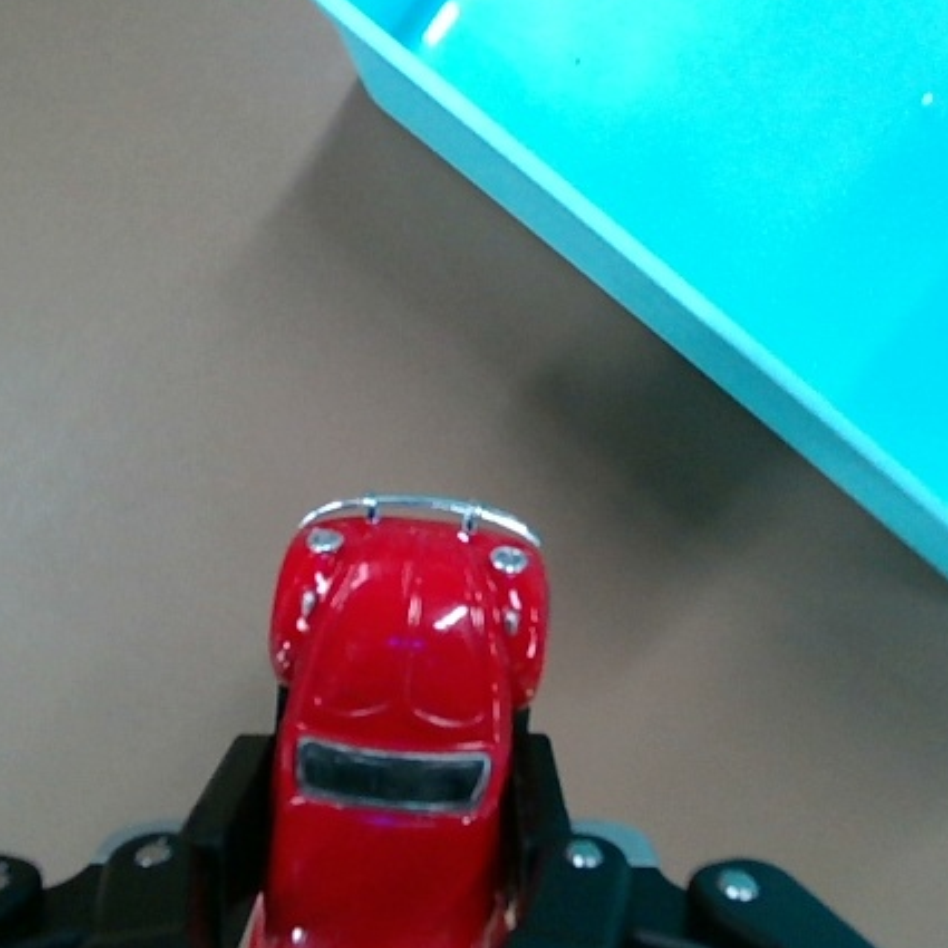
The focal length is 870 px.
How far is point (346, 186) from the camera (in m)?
0.266
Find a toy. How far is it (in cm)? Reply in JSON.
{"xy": [400, 768], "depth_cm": 12.4}
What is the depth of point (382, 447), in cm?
28.1
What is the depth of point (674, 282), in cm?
18.5
